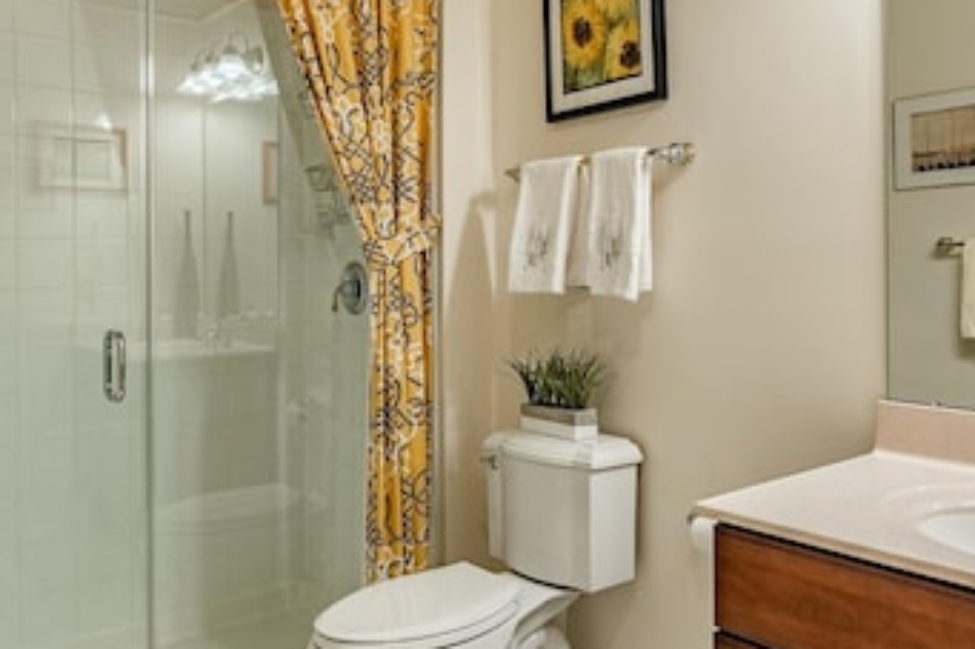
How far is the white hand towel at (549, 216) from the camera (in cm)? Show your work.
Edges: (551, 158), (535, 294)
Real span ~ 34.0 cm
Span in pixels = sqrt((551 - 535)**2 + (294 - 158)**2) = 137 px
Focal length ~ 890 px
Depth = focal length * real span / span in pixels = 890 * 34.0 / 137 = 220.9 cm
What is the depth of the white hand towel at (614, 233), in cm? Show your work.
Edges: (618, 148), (618, 299)
Real span ~ 34.6 cm
Span in pixels = 299 - 148 = 151 px
Depth = focal length * real span / span in pixels = 890 * 34.6 / 151 = 203.9 cm
